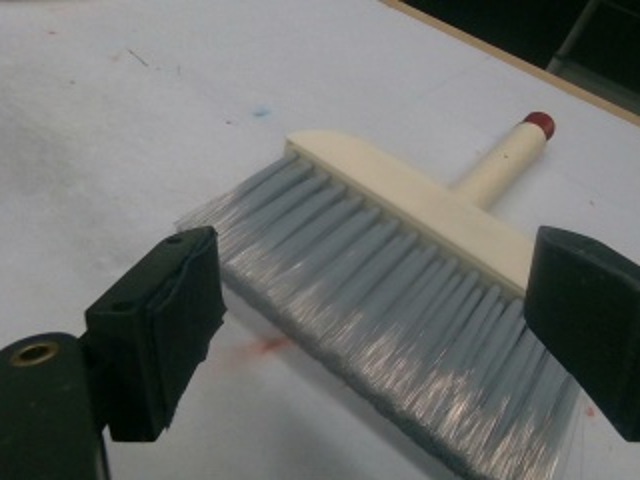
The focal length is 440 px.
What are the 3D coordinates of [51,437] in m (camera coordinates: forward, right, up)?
(0.050, -0.030, -0.022)

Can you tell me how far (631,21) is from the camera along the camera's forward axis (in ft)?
4.215

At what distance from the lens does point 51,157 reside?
0.195m

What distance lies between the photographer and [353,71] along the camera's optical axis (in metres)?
0.321

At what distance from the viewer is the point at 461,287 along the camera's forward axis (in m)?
0.168

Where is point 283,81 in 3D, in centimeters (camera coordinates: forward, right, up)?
(28.7, -2.4, 10.5)

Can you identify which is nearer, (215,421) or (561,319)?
(561,319)

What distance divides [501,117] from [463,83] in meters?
0.051

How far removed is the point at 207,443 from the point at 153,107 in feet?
0.584

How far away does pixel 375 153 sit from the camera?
20.6 cm

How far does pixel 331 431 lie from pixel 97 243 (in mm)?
111

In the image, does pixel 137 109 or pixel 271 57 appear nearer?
pixel 137 109

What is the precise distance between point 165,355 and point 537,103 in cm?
37.3

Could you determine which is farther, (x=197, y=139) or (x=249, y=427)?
(x=197, y=139)

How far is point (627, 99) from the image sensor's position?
139.2cm

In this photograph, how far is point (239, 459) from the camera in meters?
0.129

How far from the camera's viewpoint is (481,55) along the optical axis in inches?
15.85

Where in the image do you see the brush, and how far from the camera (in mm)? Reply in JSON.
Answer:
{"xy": [387, 271], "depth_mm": 168}
